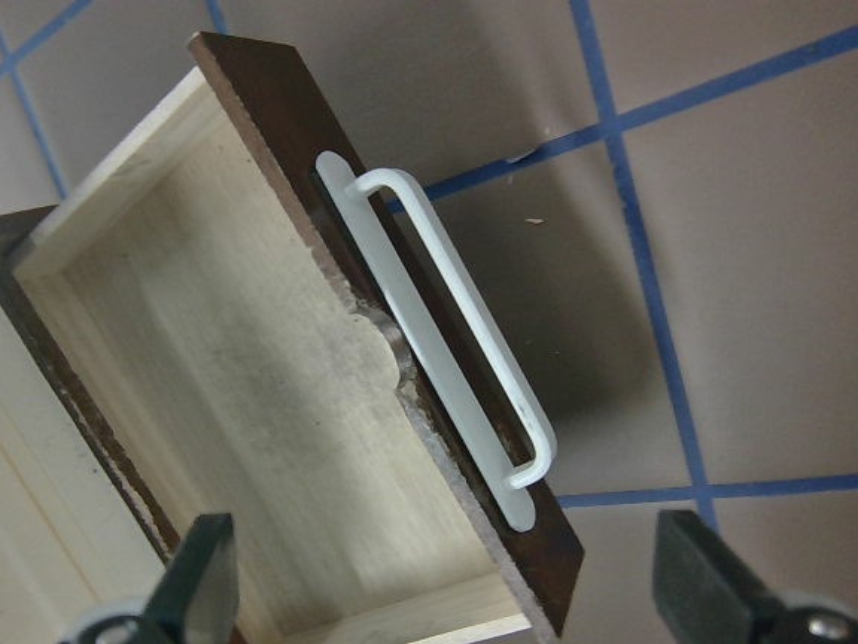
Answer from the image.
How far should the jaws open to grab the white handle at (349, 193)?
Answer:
3.8 cm
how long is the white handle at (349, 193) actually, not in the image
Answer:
16.3 cm
